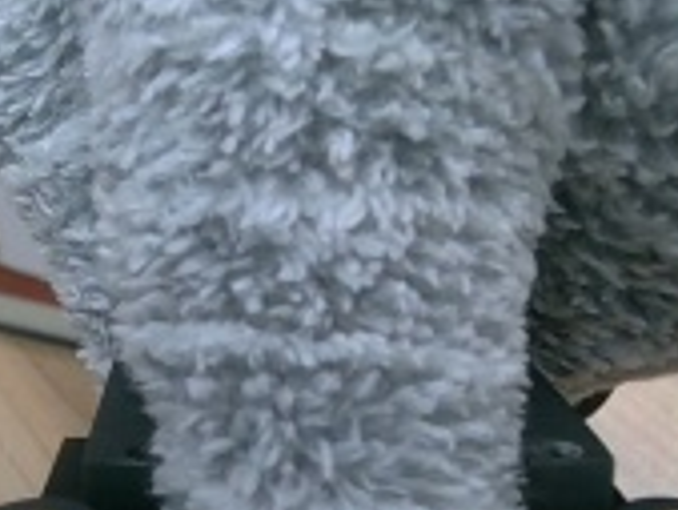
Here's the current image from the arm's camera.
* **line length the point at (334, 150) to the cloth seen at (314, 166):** 0.2 cm.
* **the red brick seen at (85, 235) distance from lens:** Red brick not visible.
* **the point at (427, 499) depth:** 6.8 cm.
